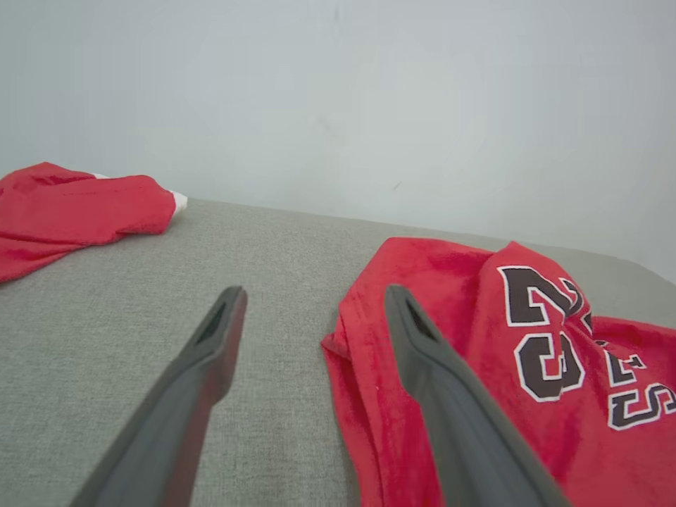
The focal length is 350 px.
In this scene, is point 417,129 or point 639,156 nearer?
point 417,129

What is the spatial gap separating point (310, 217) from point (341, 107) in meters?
0.268

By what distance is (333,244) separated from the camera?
14.71 inches

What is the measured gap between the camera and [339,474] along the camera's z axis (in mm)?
183

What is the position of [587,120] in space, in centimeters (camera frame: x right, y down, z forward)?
(49.6, -26.6, 70.9)

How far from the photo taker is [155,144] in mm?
553

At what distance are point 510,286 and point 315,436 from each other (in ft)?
0.528

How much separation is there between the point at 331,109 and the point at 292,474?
0.544 meters

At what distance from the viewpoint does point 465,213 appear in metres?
0.773

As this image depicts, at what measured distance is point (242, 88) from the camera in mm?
535

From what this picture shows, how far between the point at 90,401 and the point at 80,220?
173 millimetres

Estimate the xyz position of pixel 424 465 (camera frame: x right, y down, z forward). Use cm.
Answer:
(4.7, 11.4, 19.2)

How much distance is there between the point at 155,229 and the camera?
31.0 centimetres

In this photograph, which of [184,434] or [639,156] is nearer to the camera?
[184,434]

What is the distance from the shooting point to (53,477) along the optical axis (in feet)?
0.469

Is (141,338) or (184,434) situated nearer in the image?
(184,434)

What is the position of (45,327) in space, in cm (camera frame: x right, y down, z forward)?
(-18.6, 4.8, 20.2)

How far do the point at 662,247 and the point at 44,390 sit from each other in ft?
4.391

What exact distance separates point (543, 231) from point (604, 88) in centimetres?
31.8

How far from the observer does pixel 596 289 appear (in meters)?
0.416

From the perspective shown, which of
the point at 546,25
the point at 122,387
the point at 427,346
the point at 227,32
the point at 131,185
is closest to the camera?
the point at 427,346

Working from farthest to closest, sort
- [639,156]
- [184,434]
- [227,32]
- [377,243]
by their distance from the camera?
[639,156]
[227,32]
[377,243]
[184,434]

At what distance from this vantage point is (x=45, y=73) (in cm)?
46.4
